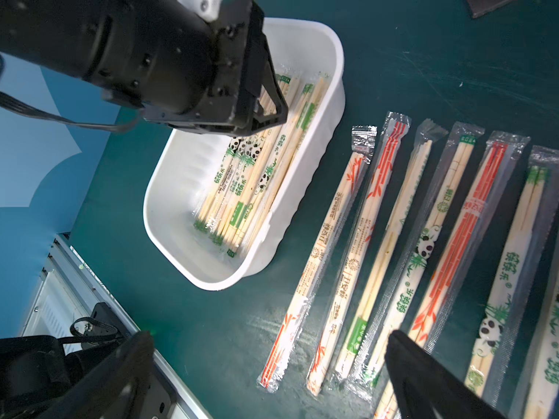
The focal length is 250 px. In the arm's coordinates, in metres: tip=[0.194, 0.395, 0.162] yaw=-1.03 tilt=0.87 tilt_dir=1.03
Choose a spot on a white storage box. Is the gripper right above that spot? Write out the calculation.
White storage box: at (305, 43)
Going straight down, the gripper lands at: (345, 315)
Offset right in the picture ≈ -0.011 m
Offset up in the picture ≈ 0.241 m
Picture right, in the arm's axes = (cos(yaw), sin(yaw)) = (cos(-1.03), sin(-1.03)) = (0.515, -0.857)
Picture up, in the arm's axes = (-sin(yaw), cos(yaw)) = (0.857, 0.515)
Move = offset right × picture right + offset up × picture up = -0.011 × (0.515, -0.857) + 0.241 × (0.857, 0.515) = (0.201, 0.134) m
Goal = tip + move = (0.194, 0.395) + (0.201, 0.134) = (0.395, 0.529) m
Length of the move = √(0.201² + 0.134²) = 0.242 m
Lined up (within 0.02 m)? 0.242 ≥ 0.02, so no
